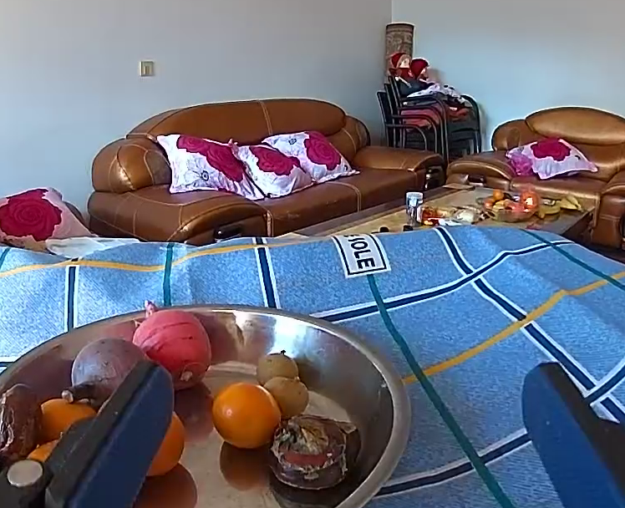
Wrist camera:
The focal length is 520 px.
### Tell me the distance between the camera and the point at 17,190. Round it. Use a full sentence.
In camera coordinates, the point at 17,190 has a depth of 2.3 m.

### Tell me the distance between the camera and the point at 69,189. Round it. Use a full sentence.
In camera coordinates, the point at 69,189 has a depth of 2.6 m.

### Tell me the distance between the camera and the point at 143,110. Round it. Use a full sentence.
In camera coordinates, the point at 143,110 has a depth of 2.8 m.

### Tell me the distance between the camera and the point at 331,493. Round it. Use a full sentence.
In camera coordinates, the point at 331,493 has a depth of 0.2 m.

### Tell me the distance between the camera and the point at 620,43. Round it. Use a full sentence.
In camera coordinates, the point at 620,43 has a depth of 3.2 m.

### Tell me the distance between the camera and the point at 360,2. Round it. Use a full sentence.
In camera coordinates, the point at 360,2 has a depth of 4.0 m.

